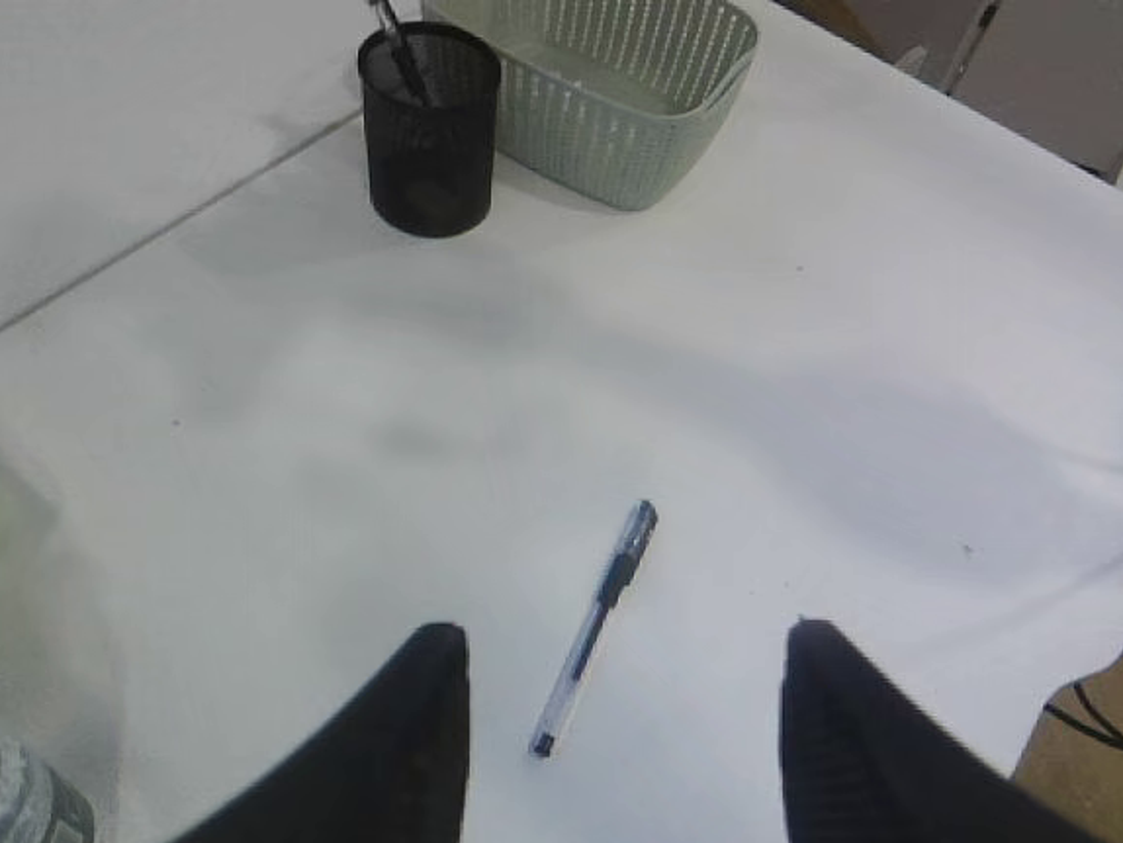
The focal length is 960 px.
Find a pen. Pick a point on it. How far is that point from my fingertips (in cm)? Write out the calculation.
Where the fingertips would meet: at (628, 691), depth ≈ 12.0 cm
Pen: at (636, 532), depth ≈ 52.6 cm
Forward = object depth - fingertip depth = 52.6 - 12.0 = 40.6 cm
Right of the fingertips ≈ 1.2 cm
Down from the fingertips ≈ 2.0 cm
Distance = sqrt(forward^2 + right^2 + down^2) = sqrt(40.6^2 + 1.2^2 + 2.0^2) = 40.7 cm
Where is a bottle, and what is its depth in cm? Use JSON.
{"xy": [36, 822], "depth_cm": 32.8}
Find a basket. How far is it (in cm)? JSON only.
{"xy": [583, 92], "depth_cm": 59.3}
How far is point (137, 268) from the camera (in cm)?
57.6
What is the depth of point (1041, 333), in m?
0.67
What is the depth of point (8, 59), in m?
0.66
